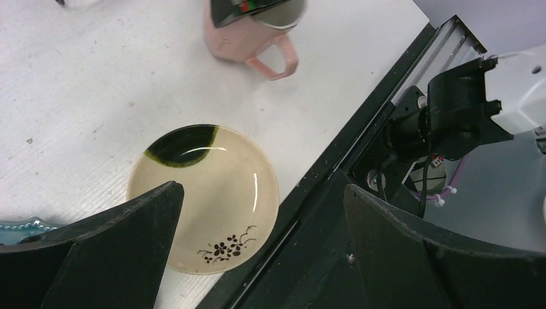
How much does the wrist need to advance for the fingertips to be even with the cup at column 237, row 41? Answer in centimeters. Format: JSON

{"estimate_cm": 19.5}

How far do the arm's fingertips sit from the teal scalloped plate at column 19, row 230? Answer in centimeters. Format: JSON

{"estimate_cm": 21.4}

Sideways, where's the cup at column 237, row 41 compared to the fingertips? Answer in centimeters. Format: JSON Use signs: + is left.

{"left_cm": 3.2}

